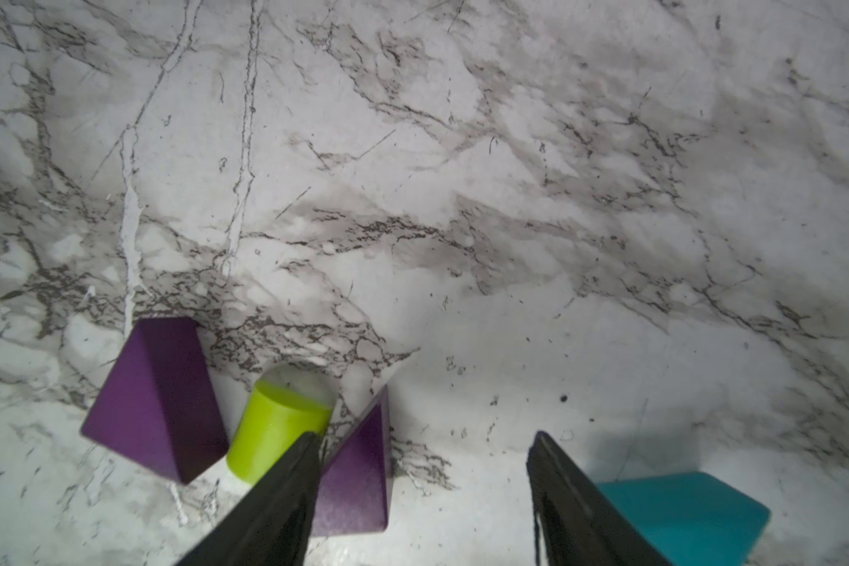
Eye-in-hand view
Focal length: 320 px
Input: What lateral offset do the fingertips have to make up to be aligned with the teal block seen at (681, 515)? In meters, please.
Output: 0.095 m right
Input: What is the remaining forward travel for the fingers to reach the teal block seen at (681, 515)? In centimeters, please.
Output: 0.8 cm
